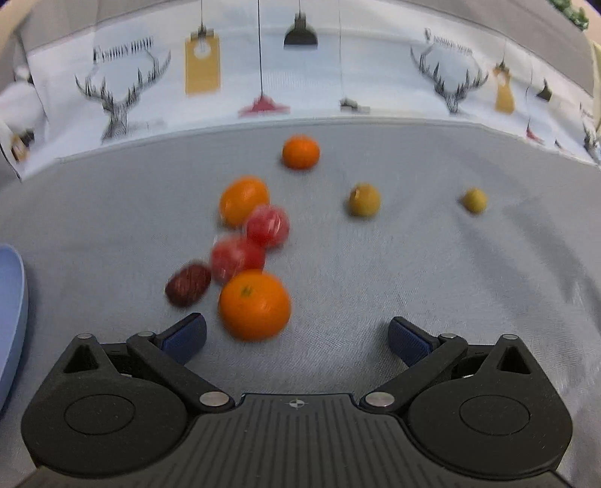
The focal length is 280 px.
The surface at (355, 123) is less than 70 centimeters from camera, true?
yep
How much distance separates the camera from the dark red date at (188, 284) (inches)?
5.9
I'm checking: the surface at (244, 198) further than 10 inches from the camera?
nope
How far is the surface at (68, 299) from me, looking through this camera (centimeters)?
14.9
